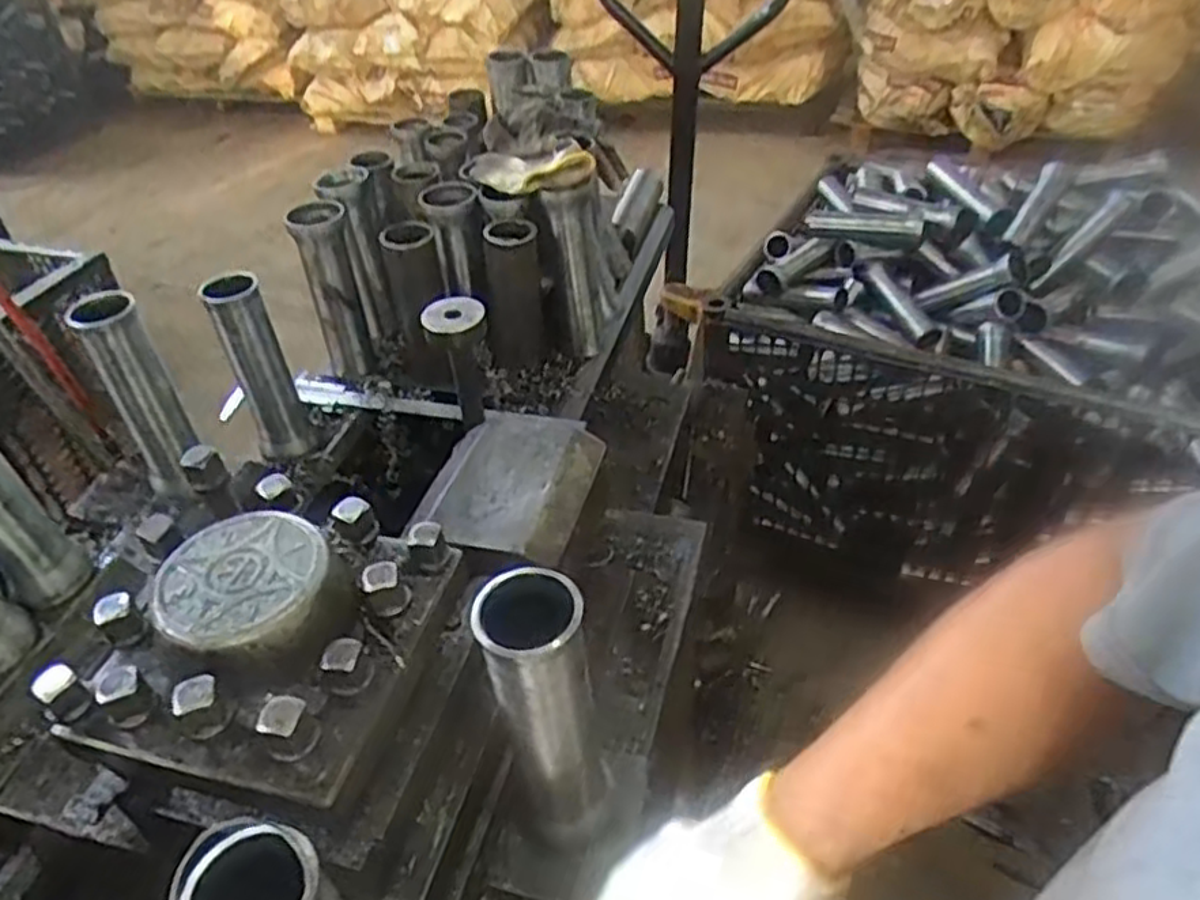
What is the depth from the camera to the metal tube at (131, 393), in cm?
71.9
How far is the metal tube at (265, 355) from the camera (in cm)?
81.2
